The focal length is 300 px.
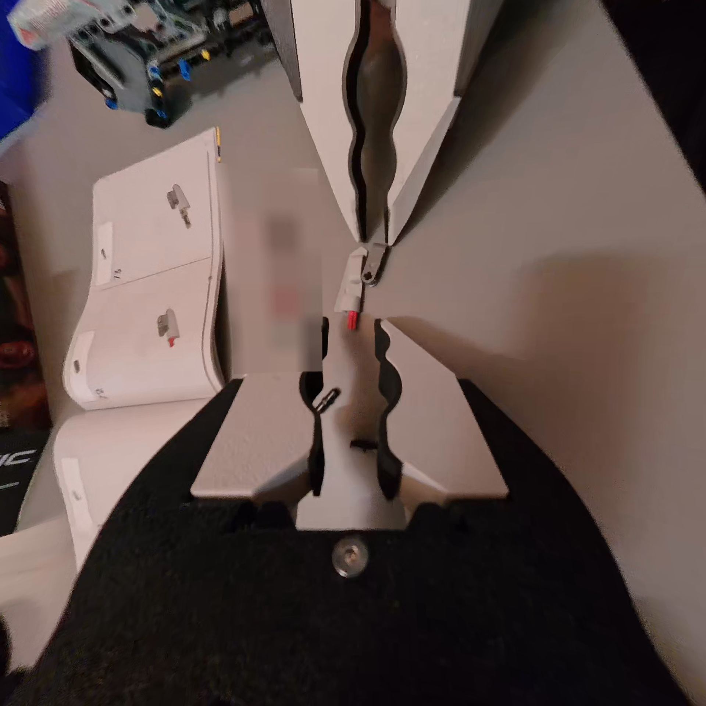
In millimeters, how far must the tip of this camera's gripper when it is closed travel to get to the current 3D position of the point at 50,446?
267

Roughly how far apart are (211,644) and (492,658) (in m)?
0.038

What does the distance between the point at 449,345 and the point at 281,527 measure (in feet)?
0.383

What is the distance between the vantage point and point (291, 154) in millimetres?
193

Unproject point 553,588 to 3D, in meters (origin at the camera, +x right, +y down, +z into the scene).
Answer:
(0.033, 0.039, 0.049)

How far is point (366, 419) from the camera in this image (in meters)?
0.158

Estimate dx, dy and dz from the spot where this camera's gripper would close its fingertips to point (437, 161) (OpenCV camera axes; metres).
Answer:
(0.046, -0.090, 0.009)

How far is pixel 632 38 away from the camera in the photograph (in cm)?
14.9

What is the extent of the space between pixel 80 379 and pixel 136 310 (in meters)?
0.061

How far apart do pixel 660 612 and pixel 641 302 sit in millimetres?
121

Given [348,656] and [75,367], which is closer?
[348,656]

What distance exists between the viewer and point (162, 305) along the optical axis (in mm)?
203

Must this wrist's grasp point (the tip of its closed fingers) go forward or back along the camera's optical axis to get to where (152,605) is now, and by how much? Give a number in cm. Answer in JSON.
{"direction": "back", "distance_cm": 10.8}

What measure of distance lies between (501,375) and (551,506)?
0.087 meters

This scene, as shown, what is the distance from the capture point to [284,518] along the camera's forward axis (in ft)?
0.191

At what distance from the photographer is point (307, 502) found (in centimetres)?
16.3

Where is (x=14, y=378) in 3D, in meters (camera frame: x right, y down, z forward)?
(-0.261, 0.020, 0.229)

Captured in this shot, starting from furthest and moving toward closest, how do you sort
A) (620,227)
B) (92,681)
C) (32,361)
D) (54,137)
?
(54,137), (32,361), (620,227), (92,681)

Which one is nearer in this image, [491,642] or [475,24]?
[491,642]

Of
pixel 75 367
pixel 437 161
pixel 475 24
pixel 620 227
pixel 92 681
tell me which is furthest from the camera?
pixel 75 367

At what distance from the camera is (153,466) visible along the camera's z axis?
0.069 m

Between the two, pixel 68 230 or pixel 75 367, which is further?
pixel 68 230

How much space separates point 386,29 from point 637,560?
11.32 inches

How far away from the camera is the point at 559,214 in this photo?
0.140m

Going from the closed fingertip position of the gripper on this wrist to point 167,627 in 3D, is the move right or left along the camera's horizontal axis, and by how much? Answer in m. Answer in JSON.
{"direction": "left", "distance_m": 0.026}

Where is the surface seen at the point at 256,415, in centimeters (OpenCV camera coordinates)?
(-2.7, 1.7, 8.2)

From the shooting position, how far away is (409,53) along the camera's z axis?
0.109 m
